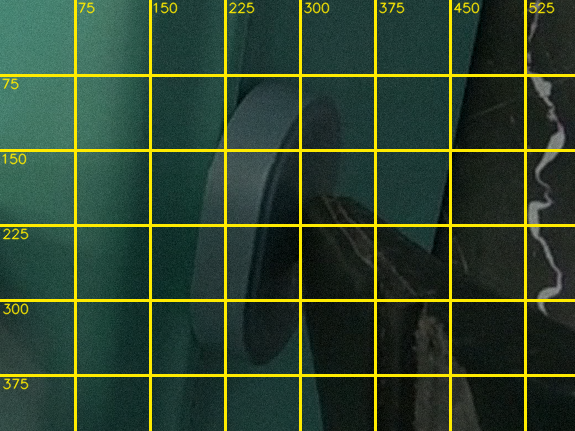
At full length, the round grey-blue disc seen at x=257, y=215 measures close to 43 millimetres.
